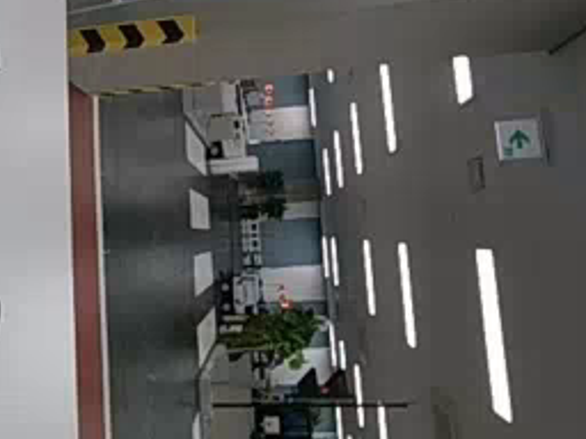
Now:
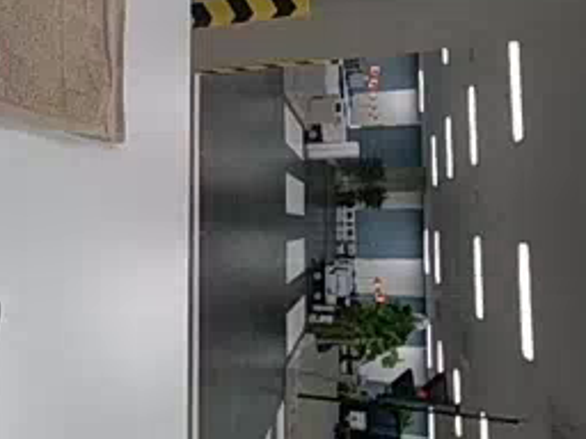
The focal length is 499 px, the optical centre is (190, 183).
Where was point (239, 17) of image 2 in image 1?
[131, 43]
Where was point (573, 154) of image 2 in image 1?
[435, 161]
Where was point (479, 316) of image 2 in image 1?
[372, 313]
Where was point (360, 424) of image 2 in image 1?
[274, 428]
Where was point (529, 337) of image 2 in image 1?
[412, 327]
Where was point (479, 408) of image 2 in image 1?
[376, 397]
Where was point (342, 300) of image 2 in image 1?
[250, 309]
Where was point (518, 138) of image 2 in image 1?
[392, 149]
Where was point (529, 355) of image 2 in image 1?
[413, 344]
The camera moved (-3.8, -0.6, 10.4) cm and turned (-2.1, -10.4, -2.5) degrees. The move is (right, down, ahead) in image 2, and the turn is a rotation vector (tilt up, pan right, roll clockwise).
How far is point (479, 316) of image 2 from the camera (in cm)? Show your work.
Match in image 1: (372, 313)
Lens distortion: small
Without the rotation = (372, 313) rotated by (2.1, 10.4, 2.5) degrees = (475, 315)
Parallax in x = 475 - 479 = -4 px, too small to triangulate
Depth by eye ≈ 764.5 cm
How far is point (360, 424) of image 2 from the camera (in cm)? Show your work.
Match in image 1: (274, 428)
Lens distortion: small
Without the rotation = (274, 428) rotated by (2.1, 10.4, 2.5) degrees = (358, 422)
Parallax in x = 358 - 360 = -2 px, too small to triangulate
Depth by eye ≈ 1174.6 cm
